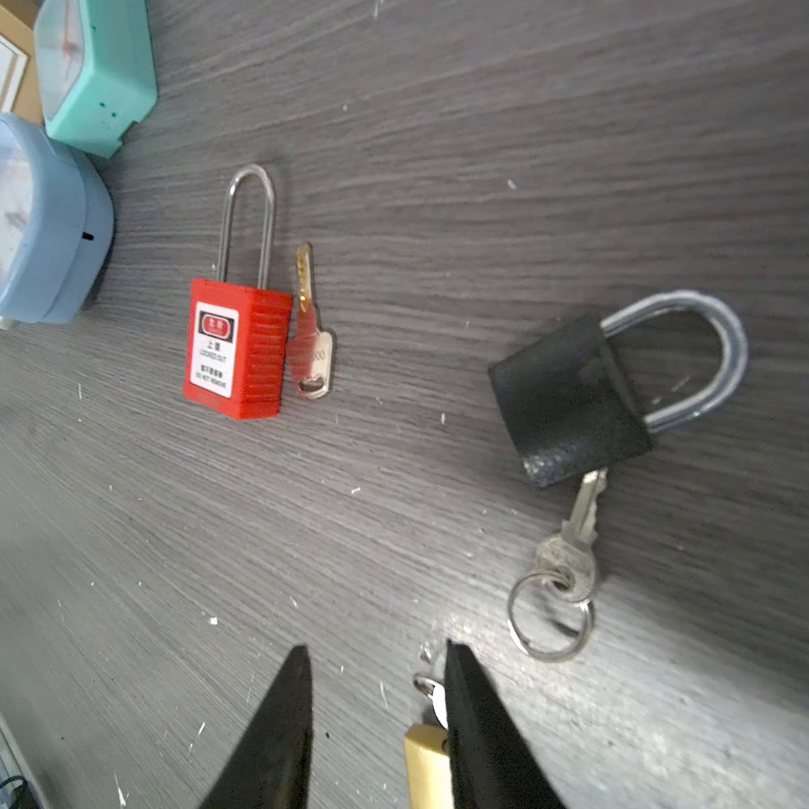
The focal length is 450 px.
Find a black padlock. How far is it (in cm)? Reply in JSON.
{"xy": [578, 425], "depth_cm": 10.3}
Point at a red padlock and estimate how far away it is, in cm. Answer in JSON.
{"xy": [236, 315], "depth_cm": 16.3}
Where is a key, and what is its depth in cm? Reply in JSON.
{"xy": [313, 344], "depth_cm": 16.6}
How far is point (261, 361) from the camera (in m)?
0.168
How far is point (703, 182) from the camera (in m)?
0.097
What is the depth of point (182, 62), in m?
0.211
